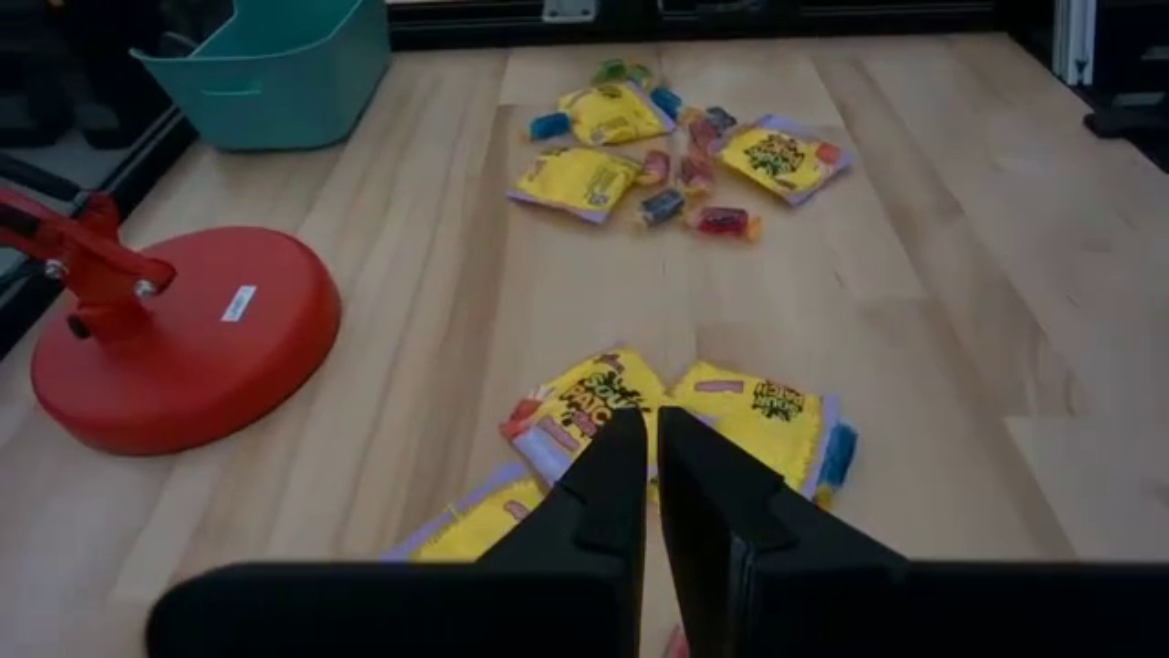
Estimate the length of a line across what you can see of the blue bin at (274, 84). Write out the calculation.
Physical size ≈ 17.0 cm
Edges: (152, 74), (382, 74)
Size in pixels = 382 − 152 = 230 px
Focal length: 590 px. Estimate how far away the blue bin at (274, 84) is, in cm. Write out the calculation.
Distance = focal length × physical size ÷ size in pixels = 590 × 17.0 ÷ 230 = 43.6 cm
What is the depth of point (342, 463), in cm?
27.6
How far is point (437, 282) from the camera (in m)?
0.357
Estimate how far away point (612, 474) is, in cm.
7.7
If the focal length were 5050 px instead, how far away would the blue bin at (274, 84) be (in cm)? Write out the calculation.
Distance = focal length × physical size ÷ size in pixels = 5050 × 17.0 ÷ 230 = 373.3 cm
